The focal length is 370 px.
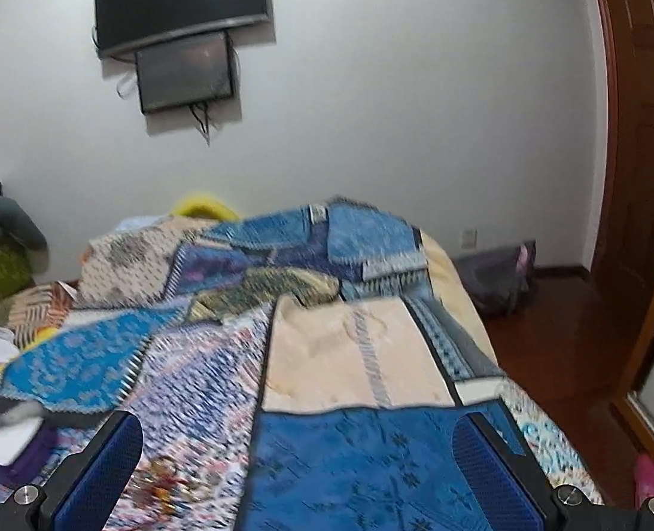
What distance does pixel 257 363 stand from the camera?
0.337 m

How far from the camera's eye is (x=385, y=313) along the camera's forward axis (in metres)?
0.446

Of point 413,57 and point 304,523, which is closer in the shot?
point 304,523

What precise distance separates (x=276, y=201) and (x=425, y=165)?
0.686 meters

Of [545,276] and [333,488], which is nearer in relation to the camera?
[333,488]

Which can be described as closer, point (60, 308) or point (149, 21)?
point (60, 308)

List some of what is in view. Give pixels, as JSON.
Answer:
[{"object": "wooden door", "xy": [647, 188]}]

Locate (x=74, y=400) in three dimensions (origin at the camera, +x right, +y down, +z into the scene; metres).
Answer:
(-0.288, 0.147, 0.330)

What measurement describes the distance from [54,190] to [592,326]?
106.39 inches

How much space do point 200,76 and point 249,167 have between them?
1.476 ft

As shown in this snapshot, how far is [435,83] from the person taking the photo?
4.745 ft

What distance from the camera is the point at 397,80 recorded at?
56.32 inches

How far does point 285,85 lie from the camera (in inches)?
55.07

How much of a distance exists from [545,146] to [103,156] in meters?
2.117

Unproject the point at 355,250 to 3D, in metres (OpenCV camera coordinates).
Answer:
(0.061, -0.033, 0.789)

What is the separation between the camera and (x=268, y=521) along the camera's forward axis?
0.168 m

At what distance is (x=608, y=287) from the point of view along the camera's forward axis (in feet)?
5.204

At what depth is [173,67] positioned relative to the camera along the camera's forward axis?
124.2 centimetres
